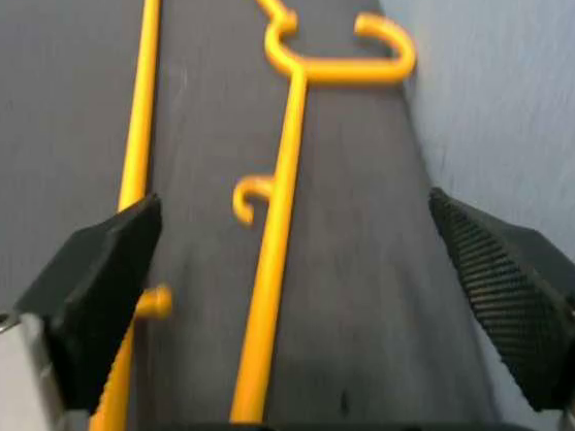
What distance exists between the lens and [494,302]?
0.09 metres

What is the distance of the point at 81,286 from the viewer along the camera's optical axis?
0.246 feet

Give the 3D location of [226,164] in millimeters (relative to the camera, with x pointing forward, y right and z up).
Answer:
(201, -37, 23)

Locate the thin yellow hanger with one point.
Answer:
(273, 257)

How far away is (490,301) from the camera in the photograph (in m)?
0.10

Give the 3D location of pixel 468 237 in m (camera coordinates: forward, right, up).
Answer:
(0.105, 0.055, -0.005)

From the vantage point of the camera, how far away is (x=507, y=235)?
0.308 feet

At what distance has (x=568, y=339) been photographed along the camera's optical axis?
0.238 ft

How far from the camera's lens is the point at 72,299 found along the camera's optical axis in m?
0.07

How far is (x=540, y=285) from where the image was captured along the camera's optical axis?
79 mm

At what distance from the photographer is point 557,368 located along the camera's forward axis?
0.246 ft
